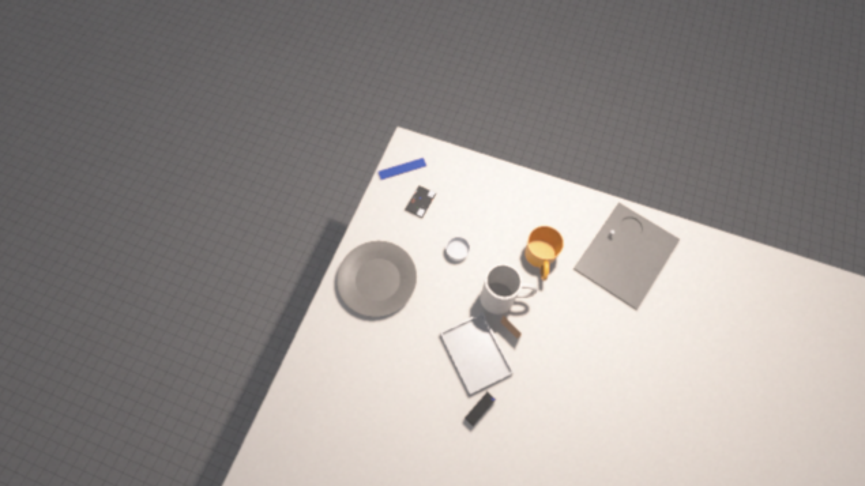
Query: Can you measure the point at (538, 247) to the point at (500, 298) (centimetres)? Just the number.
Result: 20.6
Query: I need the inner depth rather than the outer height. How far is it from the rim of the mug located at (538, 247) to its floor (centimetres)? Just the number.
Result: 6.1
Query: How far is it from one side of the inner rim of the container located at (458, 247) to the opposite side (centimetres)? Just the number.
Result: 4.9
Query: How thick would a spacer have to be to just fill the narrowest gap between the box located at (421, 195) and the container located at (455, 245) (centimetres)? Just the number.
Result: 8.6
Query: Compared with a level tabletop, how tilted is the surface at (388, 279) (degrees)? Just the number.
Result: 0
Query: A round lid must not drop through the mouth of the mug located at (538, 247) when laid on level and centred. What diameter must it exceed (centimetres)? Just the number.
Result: 7.2
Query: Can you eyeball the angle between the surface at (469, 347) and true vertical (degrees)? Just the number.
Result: 90
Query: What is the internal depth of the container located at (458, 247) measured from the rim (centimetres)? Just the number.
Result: 1.9
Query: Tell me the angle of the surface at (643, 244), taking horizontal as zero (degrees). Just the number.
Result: 1
